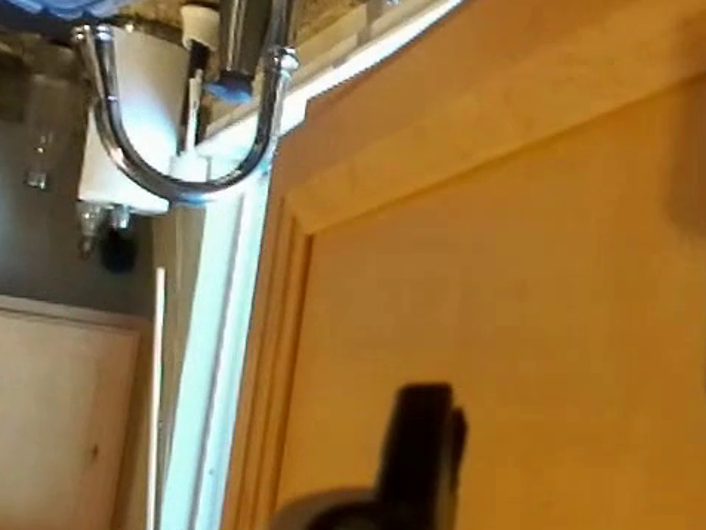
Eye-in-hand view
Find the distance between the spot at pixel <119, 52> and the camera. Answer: Relative to the camera, the spot at pixel <119, 52> sits at a depth of 6.4 ft.
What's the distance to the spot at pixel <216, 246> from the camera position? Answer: The camera is separated from the spot at pixel <216, 246> by 6.6 ft.
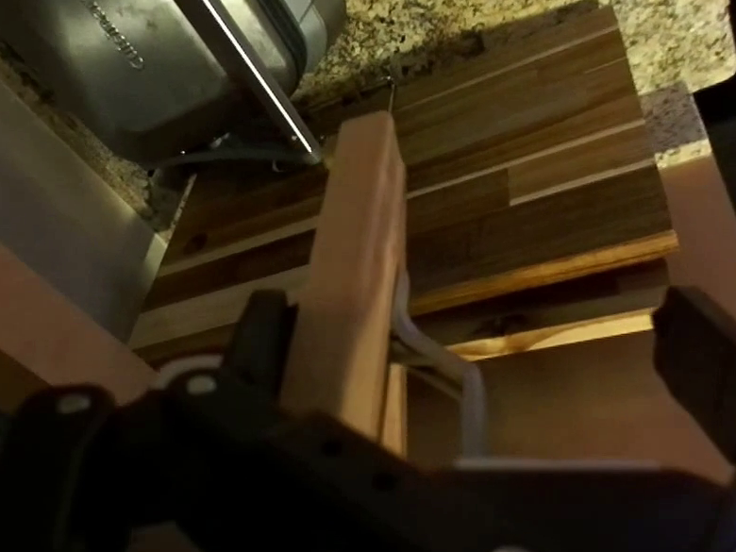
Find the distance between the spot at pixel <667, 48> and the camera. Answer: Relative to the camera, the spot at pixel <667, 48> sits at a depth of 2.3 ft.
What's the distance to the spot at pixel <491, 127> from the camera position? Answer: The camera is separated from the spot at pixel <491, 127> by 2.1 ft.
